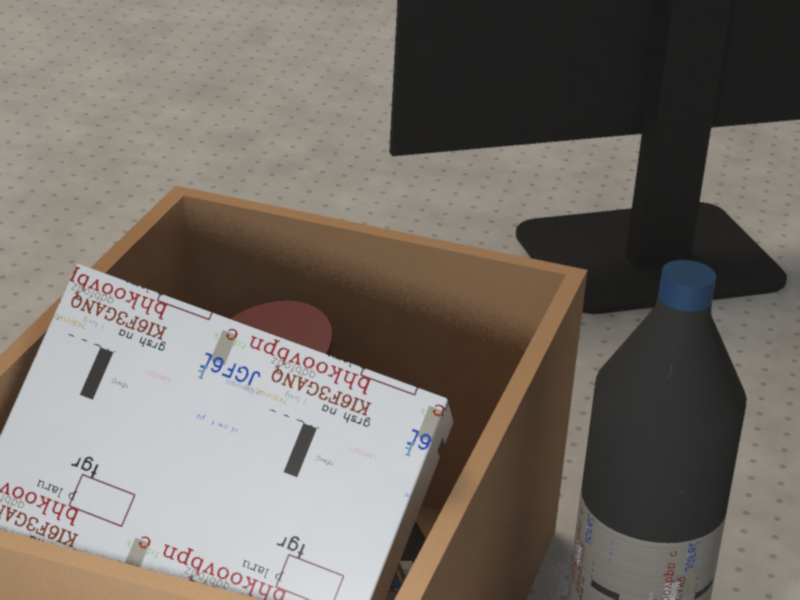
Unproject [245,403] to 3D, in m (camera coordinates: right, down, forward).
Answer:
(-0.083, 0.056, 0.924)

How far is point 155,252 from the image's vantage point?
3.869 ft

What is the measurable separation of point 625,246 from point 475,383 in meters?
0.459

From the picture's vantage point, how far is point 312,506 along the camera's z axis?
0.907 meters

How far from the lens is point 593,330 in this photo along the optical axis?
1503 millimetres

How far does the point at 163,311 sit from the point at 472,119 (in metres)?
0.594

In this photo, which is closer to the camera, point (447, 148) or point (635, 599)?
point (635, 599)

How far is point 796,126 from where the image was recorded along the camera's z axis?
74.78 inches

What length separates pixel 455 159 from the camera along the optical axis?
1.783m

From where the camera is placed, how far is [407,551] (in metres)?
1.209

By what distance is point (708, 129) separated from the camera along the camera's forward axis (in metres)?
1.527

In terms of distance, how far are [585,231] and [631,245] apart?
0.221 feet

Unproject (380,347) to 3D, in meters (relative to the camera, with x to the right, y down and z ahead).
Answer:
(-0.014, 0.034, 1.213)

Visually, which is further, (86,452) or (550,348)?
(550,348)

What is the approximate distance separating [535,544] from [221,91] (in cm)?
87.7

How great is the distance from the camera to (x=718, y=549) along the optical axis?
103.4cm

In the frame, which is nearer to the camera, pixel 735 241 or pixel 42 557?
pixel 42 557

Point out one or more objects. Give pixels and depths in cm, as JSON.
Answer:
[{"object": "monitor", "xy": [601, 92], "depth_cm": 150.5}]
